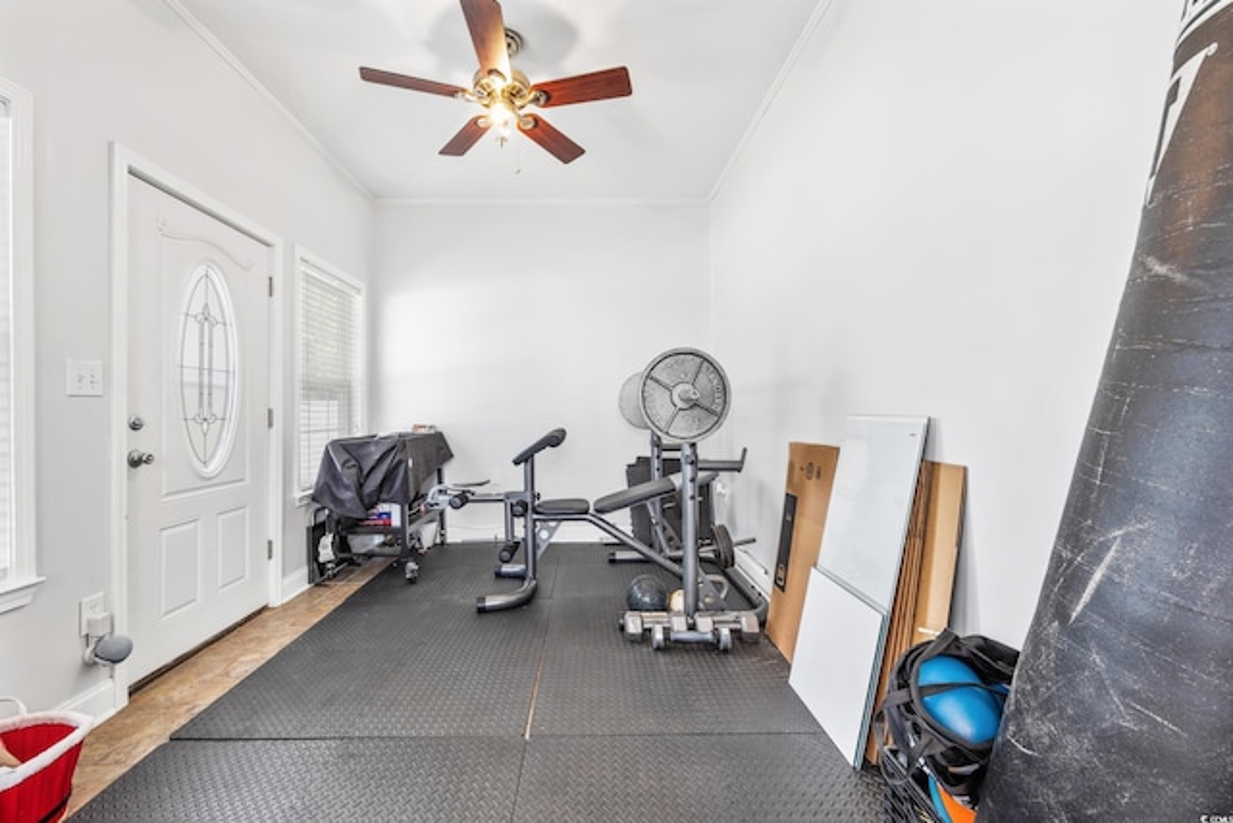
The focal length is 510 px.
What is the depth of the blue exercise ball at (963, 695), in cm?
100.0
